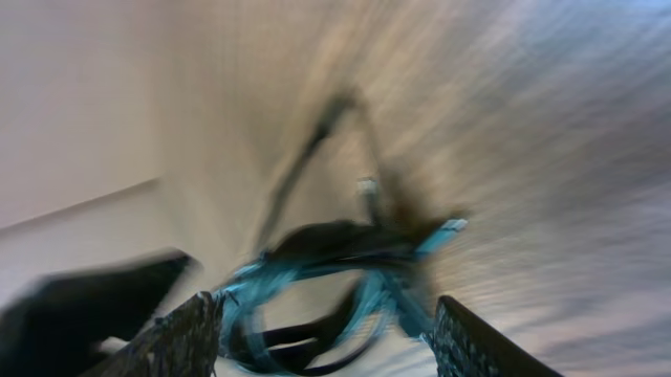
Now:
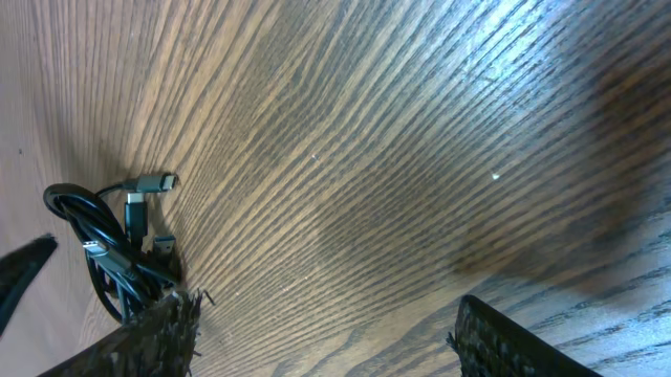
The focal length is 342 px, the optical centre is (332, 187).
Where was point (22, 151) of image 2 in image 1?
[191, 111]
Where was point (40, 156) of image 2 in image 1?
[207, 115]
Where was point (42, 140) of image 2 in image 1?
[210, 100]
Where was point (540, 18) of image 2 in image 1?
out of view
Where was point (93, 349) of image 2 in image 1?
on the gripper
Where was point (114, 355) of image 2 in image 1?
on the gripper
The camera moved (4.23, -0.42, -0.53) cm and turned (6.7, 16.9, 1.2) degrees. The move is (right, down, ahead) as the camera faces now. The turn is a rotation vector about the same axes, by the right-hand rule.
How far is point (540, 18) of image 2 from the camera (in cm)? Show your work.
Match in image 1: out of view, so can't triangulate
Estimated depth: about 7.7 cm
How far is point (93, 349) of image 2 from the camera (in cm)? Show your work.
Match in image 1: it moves with the camera, so can't triangulate
Estimated depth: about 6.2 cm
